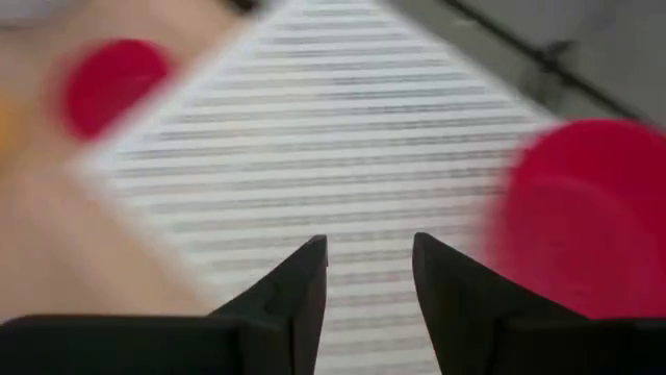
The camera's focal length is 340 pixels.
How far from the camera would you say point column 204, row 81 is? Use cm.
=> 38.3 centimetres
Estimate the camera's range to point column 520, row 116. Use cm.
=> 36.4 centimetres
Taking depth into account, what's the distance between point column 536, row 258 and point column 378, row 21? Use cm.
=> 31.5 centimetres
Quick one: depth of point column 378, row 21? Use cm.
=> 40.6 centimetres
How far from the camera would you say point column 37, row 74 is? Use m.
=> 0.387 metres
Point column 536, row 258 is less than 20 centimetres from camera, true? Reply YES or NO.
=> NO
